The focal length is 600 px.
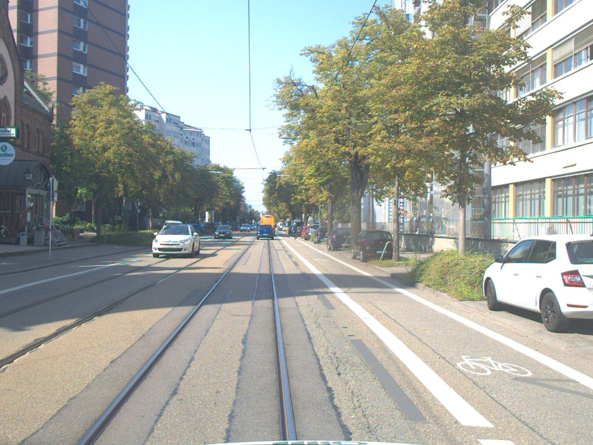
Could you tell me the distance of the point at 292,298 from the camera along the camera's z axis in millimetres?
12741

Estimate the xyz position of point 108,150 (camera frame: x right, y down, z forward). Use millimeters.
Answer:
(-14003, -5115, 44276)

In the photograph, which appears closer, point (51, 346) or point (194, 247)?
point (51, 346)

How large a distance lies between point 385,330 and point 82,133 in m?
34.5

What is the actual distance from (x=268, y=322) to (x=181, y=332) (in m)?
1.50

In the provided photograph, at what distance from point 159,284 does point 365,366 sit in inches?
383

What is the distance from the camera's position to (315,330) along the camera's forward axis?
342 inches

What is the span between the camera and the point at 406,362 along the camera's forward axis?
264 inches

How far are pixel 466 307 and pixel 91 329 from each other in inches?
291

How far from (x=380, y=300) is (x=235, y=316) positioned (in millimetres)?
3839

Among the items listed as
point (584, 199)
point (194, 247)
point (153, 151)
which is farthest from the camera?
point (153, 151)

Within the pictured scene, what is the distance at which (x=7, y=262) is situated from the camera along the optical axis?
904 inches

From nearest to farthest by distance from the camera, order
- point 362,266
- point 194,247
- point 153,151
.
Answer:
point 362,266, point 194,247, point 153,151

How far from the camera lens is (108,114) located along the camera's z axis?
133 feet

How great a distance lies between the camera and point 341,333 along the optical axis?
8.51m

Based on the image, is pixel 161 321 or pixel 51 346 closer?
pixel 51 346

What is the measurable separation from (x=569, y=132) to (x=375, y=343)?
3438cm

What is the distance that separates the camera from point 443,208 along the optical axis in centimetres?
5047

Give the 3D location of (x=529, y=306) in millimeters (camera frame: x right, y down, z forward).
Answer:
(4023, 1375, 10379)

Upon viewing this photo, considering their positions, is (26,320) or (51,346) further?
(26,320)

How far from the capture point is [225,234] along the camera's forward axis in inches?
2465

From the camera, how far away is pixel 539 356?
759cm

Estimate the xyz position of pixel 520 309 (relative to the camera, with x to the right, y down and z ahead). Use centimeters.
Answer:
(448, 165, 1205)
